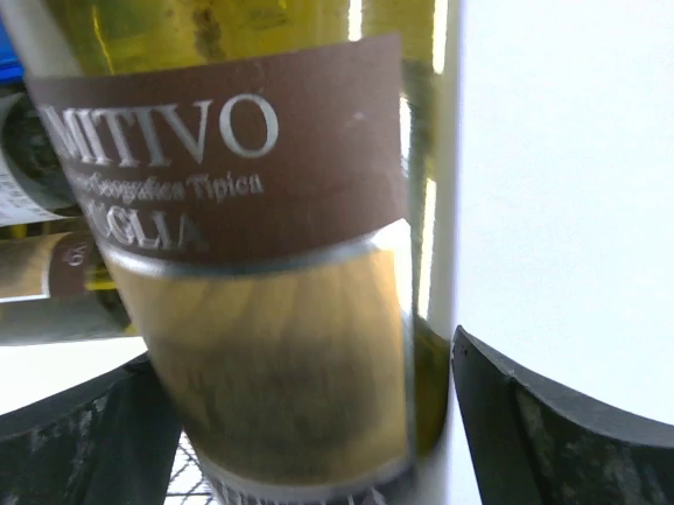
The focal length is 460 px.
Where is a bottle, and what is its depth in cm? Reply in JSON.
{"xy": [43, 288], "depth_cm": 27.3}
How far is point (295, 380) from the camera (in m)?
0.09
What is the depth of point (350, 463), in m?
0.10
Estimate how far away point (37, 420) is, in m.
0.08
